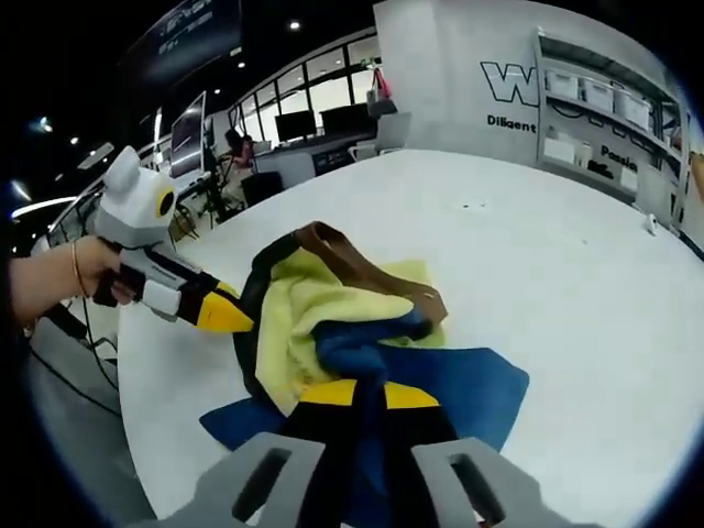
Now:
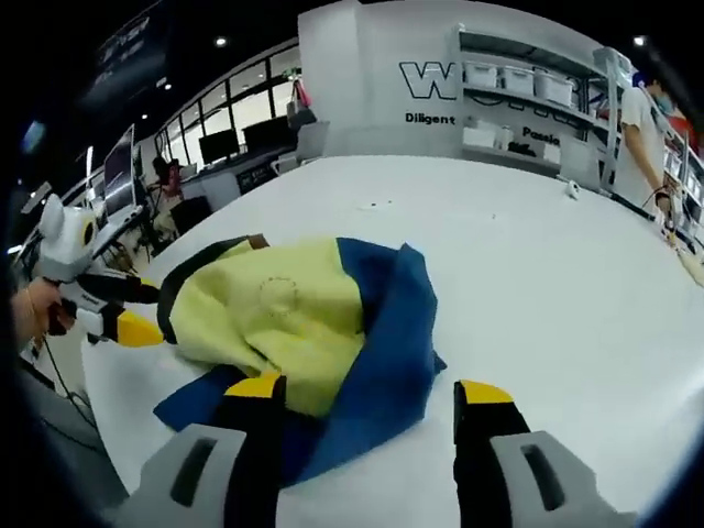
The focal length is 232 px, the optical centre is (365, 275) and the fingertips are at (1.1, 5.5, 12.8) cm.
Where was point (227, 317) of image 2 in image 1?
[299, 313]
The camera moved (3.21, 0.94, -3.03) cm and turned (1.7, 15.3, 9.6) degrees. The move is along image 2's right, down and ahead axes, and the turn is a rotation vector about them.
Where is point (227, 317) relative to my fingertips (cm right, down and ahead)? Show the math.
In image 1: (299, 313)
Lens distortion: too large to triangulate
Estimated depth ≈ 16.4 cm
Right of the camera ≈ -11.4 cm
Down from the camera ≈ 3.4 cm
Offset = (right, down, depth) − fingertips = (-11.4, 3.4, 16.4) − (1.1, 5.5, 12.8) = (-12.5, -2.1, 3.6) cm
Between the fingers? no
